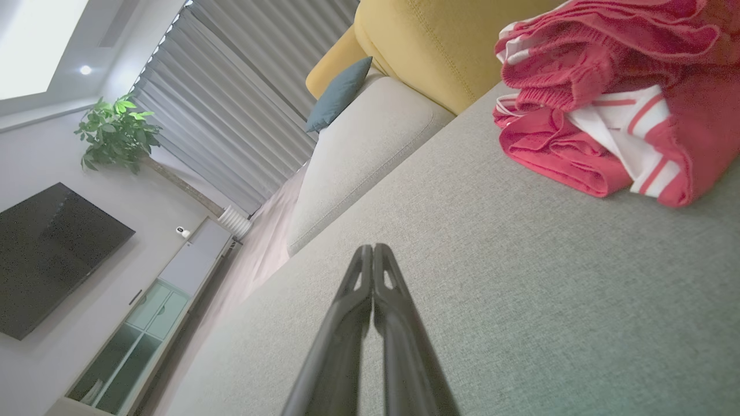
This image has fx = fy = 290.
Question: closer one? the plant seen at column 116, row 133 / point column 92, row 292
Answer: point column 92, row 292

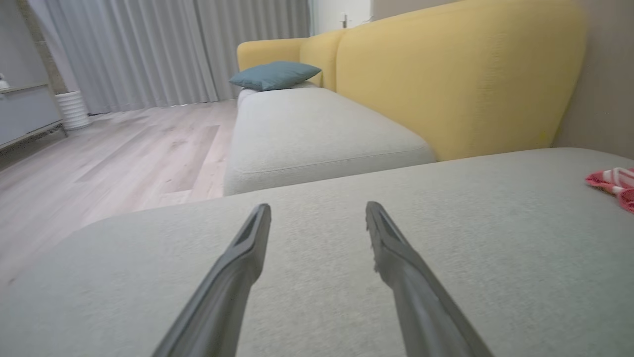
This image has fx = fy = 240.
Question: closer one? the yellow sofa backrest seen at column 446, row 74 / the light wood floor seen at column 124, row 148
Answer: the yellow sofa backrest

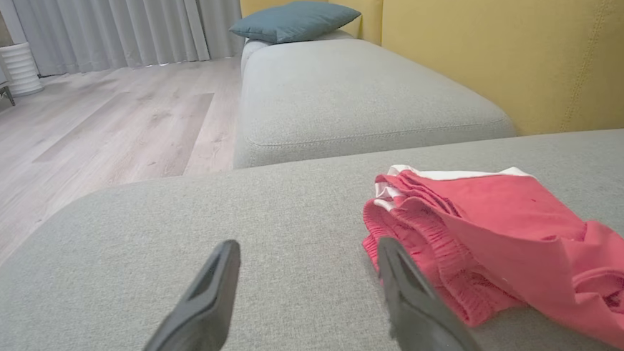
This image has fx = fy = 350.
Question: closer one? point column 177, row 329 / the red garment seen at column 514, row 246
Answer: point column 177, row 329

